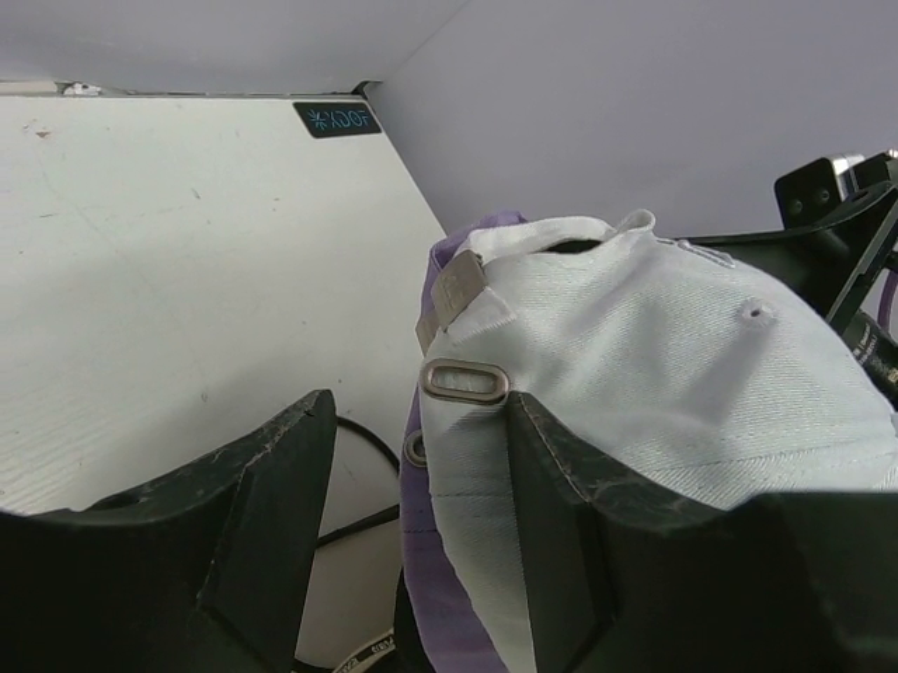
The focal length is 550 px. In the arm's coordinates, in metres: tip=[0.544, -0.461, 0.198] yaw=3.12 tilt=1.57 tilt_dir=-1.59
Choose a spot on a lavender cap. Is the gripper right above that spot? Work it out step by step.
Lavender cap: at (432, 539)
Spot straight below the gripper: (418, 403)
Gap right in the picture ≈ 0.024 m
Gap up in the picture ≈ -0.026 m
Picture right, in the arm's axes = (cos(yaw), sin(yaw)) = (cos(3.12), sin(3.12)) = (-1.000, 0.022)
Picture up, in the arm's axes = (-sin(yaw), cos(yaw)) = (-0.022, -1.000)
Move = gap right · picture right + gap up · picture up = 0.024 · (-1.000, 0.022) + (-0.026) · (-0.022, -1.000) = (-0.023, 0.027) m
New position = tip + move = (0.544, -0.461) + (-0.023, 0.027) = (0.521, -0.434) m
Length of the move = √((-0.023)² + 0.027²) = 0.035 m
Lined up (within 0.02 m)? 0.035 ≥ 0.02, so no
